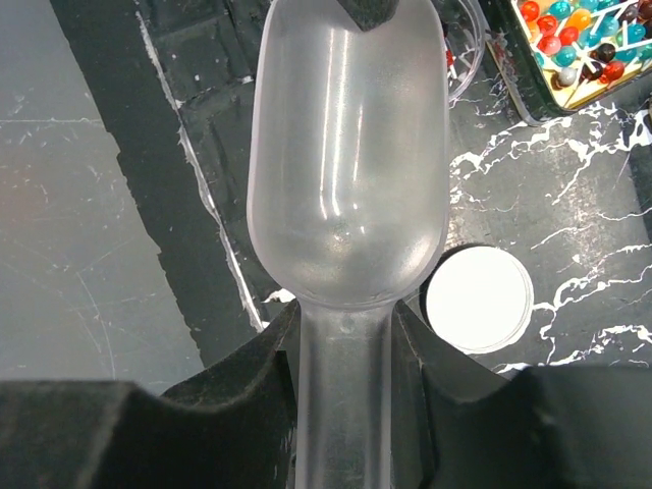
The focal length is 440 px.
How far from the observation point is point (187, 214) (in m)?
0.348

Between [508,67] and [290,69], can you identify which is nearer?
[290,69]

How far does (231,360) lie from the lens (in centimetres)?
9.3

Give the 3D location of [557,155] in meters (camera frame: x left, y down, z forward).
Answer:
(-0.182, -0.070, 0.336)

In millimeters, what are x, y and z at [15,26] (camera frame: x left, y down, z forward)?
(228, -160, 339)

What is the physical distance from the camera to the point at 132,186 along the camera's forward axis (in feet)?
1.140

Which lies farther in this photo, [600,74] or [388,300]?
[600,74]

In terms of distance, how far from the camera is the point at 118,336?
361 millimetres

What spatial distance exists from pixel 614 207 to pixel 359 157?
308 millimetres

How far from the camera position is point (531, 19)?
0.313 m

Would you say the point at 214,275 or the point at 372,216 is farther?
the point at 214,275

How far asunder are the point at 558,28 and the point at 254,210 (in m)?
0.307

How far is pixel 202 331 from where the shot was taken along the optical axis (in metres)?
0.358

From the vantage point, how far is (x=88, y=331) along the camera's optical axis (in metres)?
0.361

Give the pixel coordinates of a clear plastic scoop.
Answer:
[348, 173]

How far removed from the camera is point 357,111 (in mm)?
125

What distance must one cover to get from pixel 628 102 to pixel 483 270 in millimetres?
174

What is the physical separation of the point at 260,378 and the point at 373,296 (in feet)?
0.165
